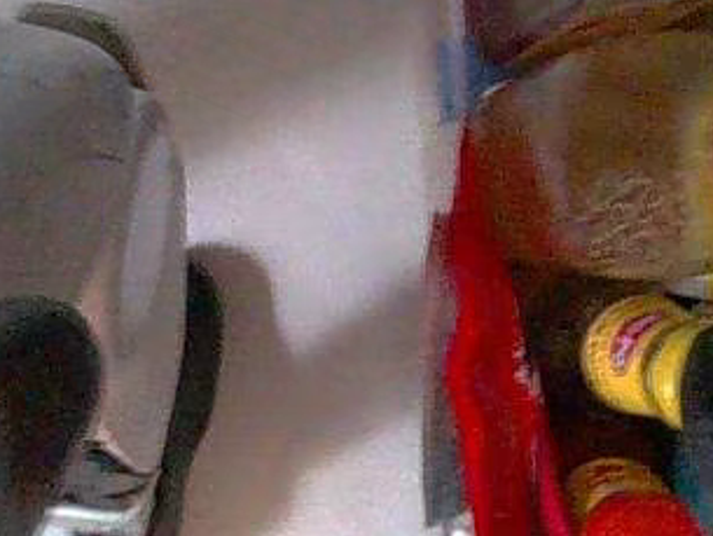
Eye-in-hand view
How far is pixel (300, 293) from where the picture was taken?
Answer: The camera is 0.564 m from pixel (300, 293).
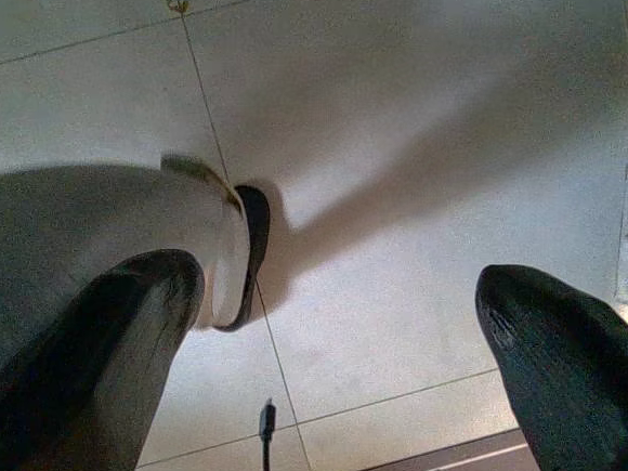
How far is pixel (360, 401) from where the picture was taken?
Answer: The camera is 0.659 m from pixel (360, 401).
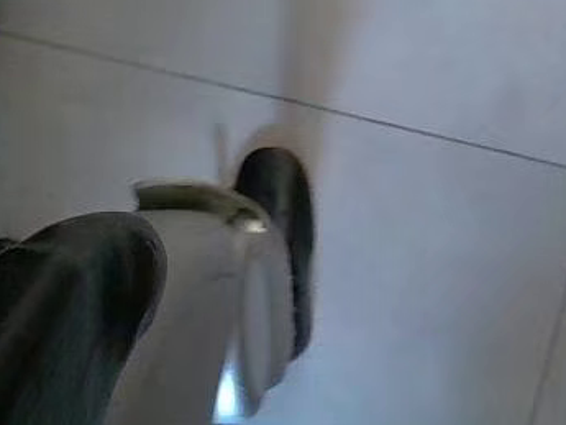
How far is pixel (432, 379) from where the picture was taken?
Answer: The camera is 0.615 m from pixel (432, 379).
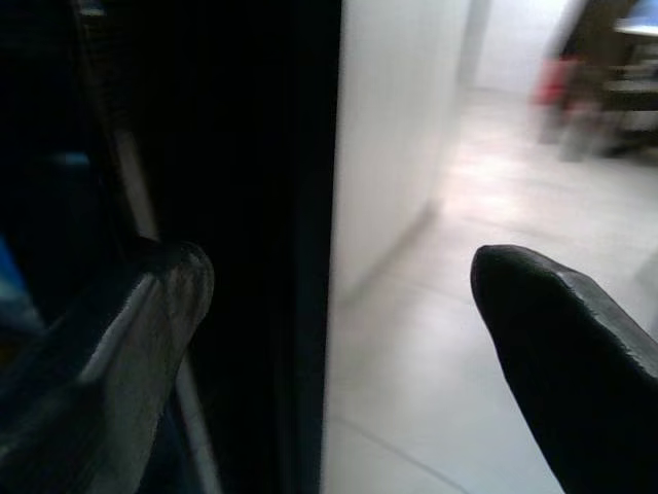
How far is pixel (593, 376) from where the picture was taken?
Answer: The camera is 0.064 m from pixel (593, 376).
